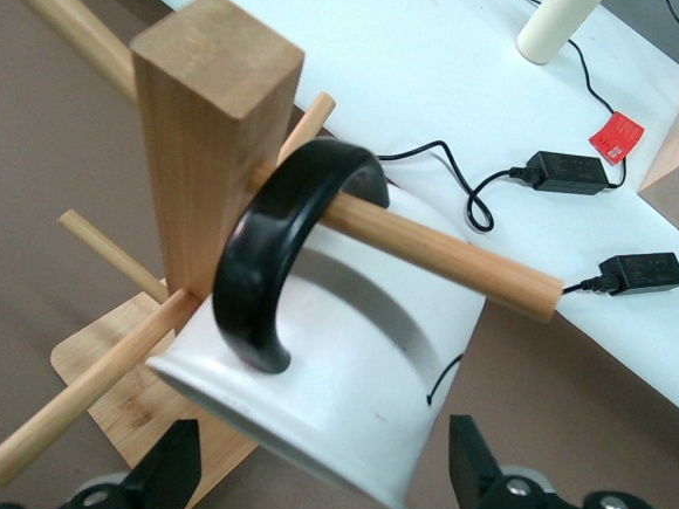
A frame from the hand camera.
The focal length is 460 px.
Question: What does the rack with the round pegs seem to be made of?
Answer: It seems to be made of light-coloured wood.

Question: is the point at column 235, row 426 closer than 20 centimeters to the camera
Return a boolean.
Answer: true

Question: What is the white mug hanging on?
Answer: A peg of the wooden rack.

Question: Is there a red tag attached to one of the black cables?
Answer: Yes, there is.

